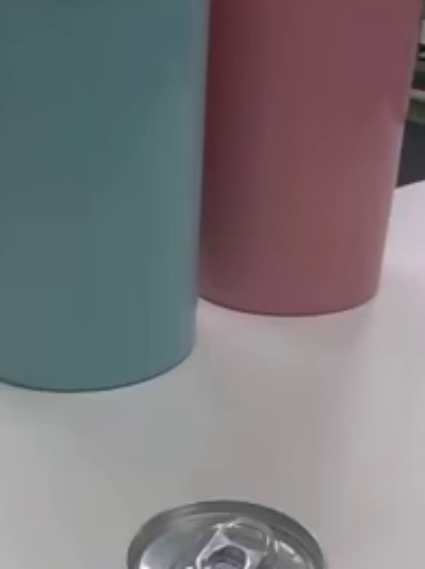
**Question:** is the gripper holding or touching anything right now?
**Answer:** No gripper fingers are visible in the frame, and nothing in view looks held.

**Question:** Say the depth of the spot at (70,159).
**Answer:** 44.2 cm

**Question:** Can you tell if the surface at (124,53) is closer to the camera than the surface at (406,35)? (yes/no)
**Answer:** yes

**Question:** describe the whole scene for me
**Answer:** Two smooth cylindrical containers, one teal and one dusky pink, stand side by side on a white surface with their tops out of frame. The silver top of a can with a pull tab shows at the bottom edge. A bit of dark, cluttered background is visible at the upper right.

